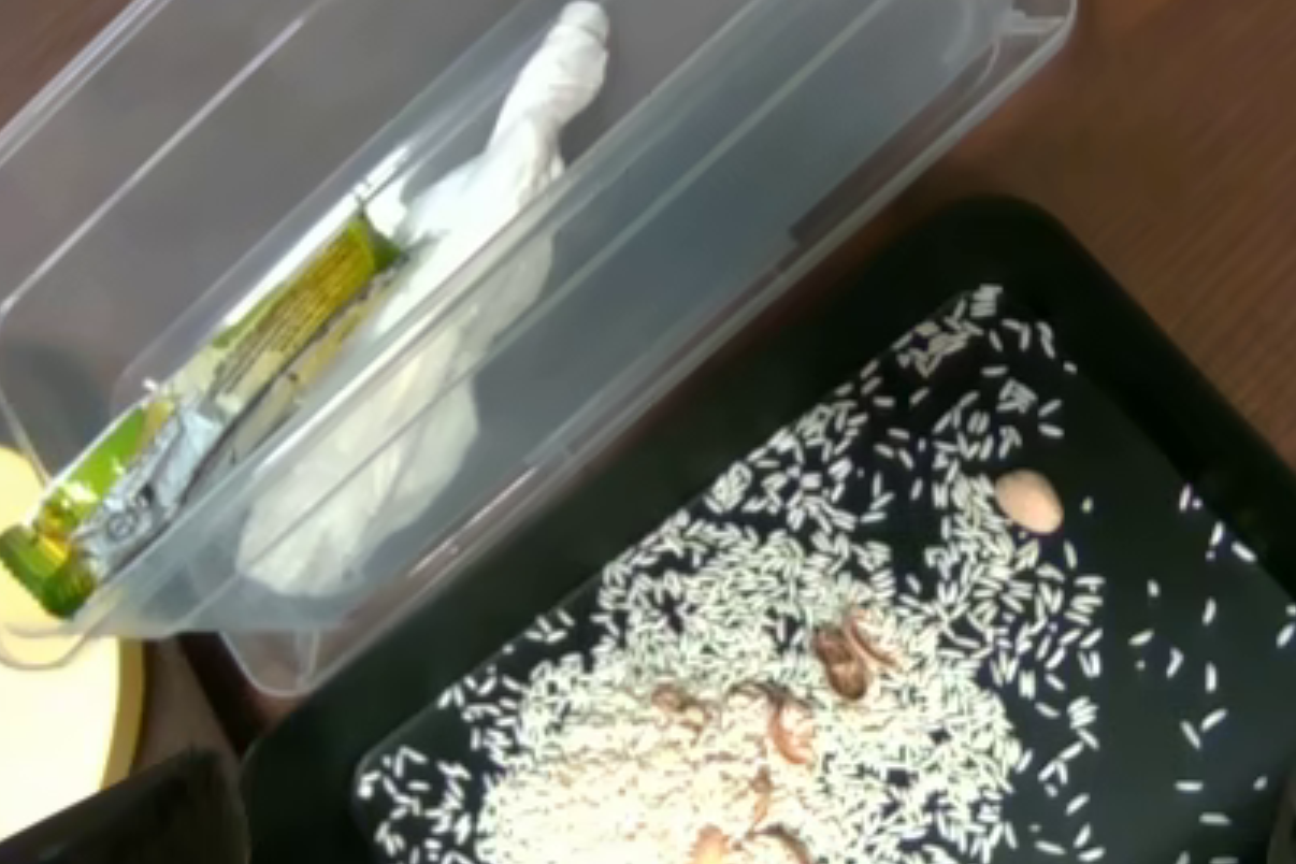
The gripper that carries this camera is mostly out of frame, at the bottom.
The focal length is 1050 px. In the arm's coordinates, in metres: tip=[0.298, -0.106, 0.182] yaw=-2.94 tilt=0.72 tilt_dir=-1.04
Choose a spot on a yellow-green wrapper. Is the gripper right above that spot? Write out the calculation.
Yellow-green wrapper: at (207, 417)
Going straight down, the gripper lands at: (943, 768)
Offset right in the picture ≈ -0.167 m
Offset up in the picture ≈ 0.082 m
Picture right, in the arm's axes = (cos(yaw), sin(yaw)) = (cos(-2.94), sin(-2.94)) = (-0.980, -0.200)
Picture up, in the arm's axes = (-sin(yaw), cos(yaw)) = (0.200, -0.980)
Move = offset right × picture right + offset up × picture up = -0.167 × (-0.980, -0.200) + 0.082 × (0.200, -0.980) = (0.180, -0.047) m
New position = tip + move = (0.298, -0.106) + (0.180, -0.047) = (0.478, -0.153) m
Length of the move = √(0.180² + (-0.047)²) = 0.186 m
Lined up (within 0.02 m)? 0.186 ≥ 0.02, so no
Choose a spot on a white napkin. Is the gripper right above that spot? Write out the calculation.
White napkin: at (420, 307)
Going straight down, the gripper lands at: (943, 768)
Offset right in the picture ≈ -0.098 m
Offset up in the picture ≈ 0.097 m
Picture right, in the arm's axes = (cos(yaw), sin(yaw)) = (cos(-2.94), sin(-2.94)) = (-0.980, -0.200)
Picture up, in the arm's axes = (-sin(yaw), cos(yaw)) = (0.200, -0.980)
Move = offset right × picture right + offset up × picture up = -0.098 × (-0.980, -0.200) + 0.097 × (0.200, -0.980) = (0.115, -0.075) m
New position = tip + move = (0.298, -0.106) + (0.115, -0.075) = (0.413, -0.181) m
Length of the move = √(0.115² + (-0.075)²) = 0.137 m
Lined up (within 0.02 m)? 0.137 ≥ 0.02, so no
